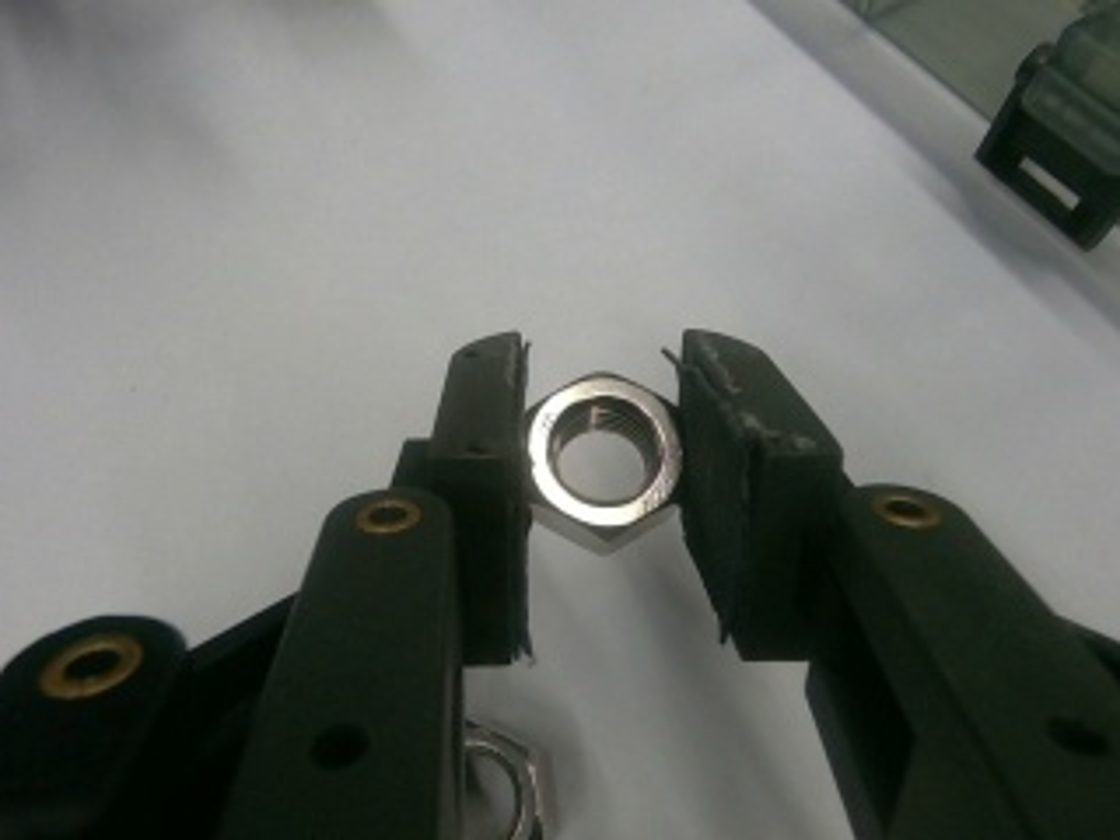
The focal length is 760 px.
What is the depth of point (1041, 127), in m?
0.13
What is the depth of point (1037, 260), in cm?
13.7
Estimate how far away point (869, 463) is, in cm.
12.8
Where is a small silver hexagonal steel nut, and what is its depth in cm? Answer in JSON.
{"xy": [603, 404], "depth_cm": 9.8}
